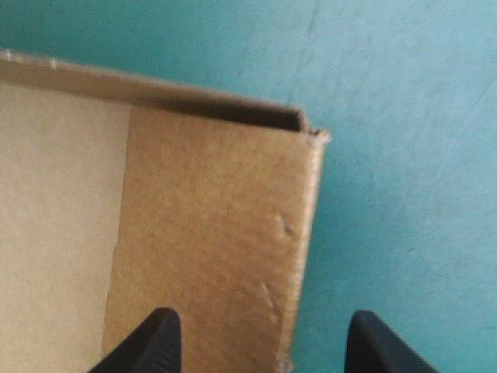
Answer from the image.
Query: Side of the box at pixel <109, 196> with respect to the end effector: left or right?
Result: left
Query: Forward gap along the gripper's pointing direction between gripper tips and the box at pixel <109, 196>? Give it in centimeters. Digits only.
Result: 12.8
